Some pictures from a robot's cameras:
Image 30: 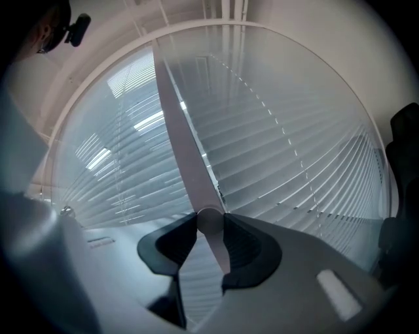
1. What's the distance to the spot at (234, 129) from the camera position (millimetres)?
169 mm.
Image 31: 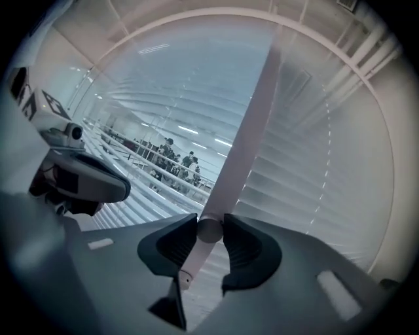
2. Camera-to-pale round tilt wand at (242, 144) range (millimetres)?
116 mm.
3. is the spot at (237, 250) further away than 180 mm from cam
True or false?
False.
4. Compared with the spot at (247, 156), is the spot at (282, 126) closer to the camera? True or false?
False.
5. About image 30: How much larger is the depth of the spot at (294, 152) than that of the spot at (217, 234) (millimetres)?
54 mm.
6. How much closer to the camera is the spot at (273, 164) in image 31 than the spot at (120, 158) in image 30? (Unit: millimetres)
31 mm.
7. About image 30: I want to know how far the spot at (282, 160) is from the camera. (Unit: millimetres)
149 mm.
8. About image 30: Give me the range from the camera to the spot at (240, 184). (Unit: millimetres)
146 mm.
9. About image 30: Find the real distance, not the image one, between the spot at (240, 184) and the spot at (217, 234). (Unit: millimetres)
78 mm.
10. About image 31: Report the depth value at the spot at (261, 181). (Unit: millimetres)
141 mm.
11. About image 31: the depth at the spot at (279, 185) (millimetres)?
137 mm.
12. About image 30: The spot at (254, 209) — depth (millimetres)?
136 mm.
